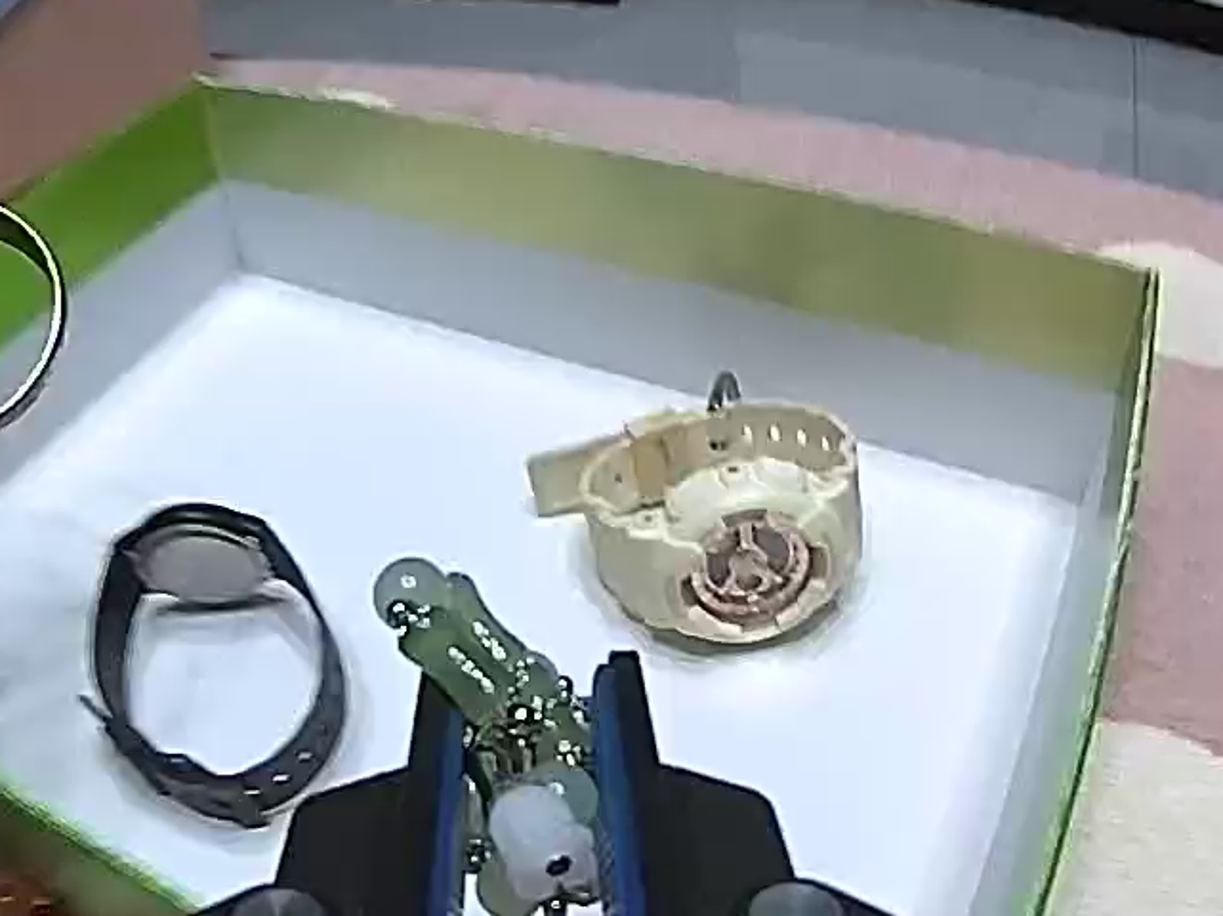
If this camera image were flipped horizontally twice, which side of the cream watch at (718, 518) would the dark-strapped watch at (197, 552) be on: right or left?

left

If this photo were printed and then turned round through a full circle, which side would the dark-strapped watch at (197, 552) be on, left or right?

left

